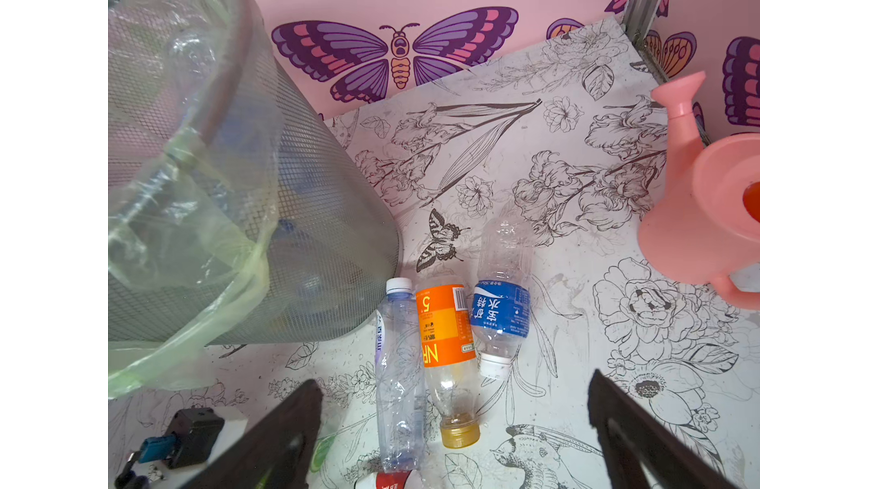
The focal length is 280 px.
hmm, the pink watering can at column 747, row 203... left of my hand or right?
right

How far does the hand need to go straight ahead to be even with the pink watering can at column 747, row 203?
about 14.9 centimetres

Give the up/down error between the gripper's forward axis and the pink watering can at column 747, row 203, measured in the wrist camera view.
1.4 centimetres up

